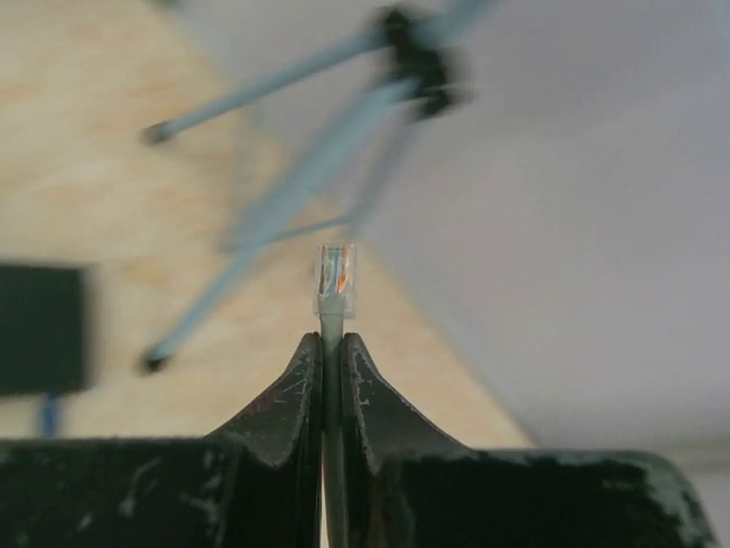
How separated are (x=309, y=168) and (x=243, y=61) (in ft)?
1.225

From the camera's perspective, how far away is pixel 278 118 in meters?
0.637

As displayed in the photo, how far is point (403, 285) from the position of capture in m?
0.668

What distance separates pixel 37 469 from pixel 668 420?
0.738 metres

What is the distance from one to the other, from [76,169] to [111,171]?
0.030 m

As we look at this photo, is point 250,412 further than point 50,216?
No

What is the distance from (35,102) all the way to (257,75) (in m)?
0.261

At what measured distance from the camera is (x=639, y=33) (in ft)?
1.381

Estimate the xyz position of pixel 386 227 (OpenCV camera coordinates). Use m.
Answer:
(0.027, -0.060, 0.650)

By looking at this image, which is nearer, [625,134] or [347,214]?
[625,134]

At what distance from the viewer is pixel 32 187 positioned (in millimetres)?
409

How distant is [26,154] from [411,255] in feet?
1.428

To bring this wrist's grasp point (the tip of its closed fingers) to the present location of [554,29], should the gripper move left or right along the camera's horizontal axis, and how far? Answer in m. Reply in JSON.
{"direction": "right", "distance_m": 0.179}

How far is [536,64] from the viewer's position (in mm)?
469

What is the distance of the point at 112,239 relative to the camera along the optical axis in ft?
1.434

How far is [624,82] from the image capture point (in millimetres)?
445

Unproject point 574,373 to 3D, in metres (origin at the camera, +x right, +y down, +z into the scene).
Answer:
(0.273, 0.130, 0.650)

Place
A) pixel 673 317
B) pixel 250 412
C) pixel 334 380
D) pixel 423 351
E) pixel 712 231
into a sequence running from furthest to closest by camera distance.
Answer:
pixel 423 351 > pixel 673 317 > pixel 712 231 > pixel 334 380 > pixel 250 412

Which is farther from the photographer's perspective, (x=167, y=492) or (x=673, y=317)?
(x=673, y=317)

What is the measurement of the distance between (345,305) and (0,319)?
0.321m

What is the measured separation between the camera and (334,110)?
600 mm

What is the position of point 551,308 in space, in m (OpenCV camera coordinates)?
(0.228, 0.043, 0.611)

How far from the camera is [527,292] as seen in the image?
0.611 m

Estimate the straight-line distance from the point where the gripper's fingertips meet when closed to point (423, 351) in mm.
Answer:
508

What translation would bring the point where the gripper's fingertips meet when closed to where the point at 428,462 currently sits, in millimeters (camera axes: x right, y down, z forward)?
(13, -9, -116)

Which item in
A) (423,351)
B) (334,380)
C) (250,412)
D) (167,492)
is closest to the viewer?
(167,492)

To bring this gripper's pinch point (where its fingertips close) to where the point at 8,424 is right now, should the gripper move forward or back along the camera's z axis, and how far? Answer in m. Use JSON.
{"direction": "forward", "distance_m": 0.191}
